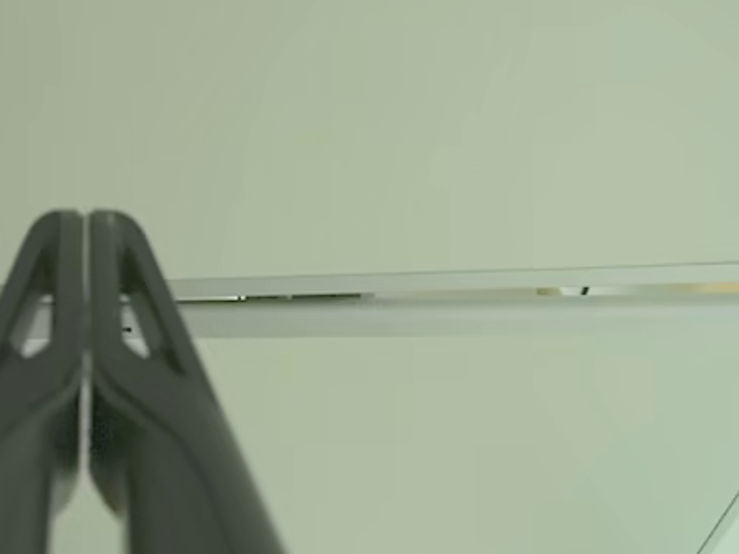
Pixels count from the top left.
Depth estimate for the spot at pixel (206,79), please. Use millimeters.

approx. 735 millimeters

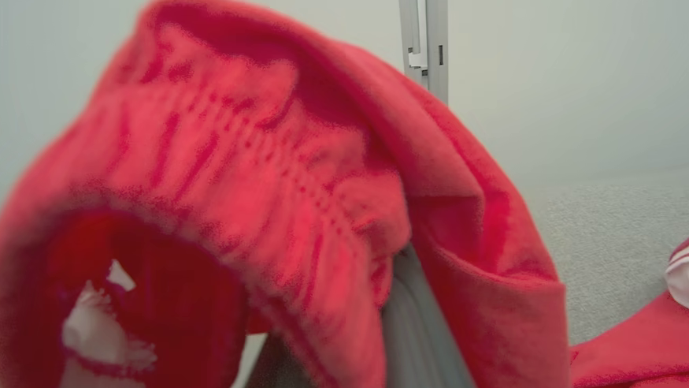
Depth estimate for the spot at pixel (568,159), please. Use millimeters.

approx. 786 millimeters

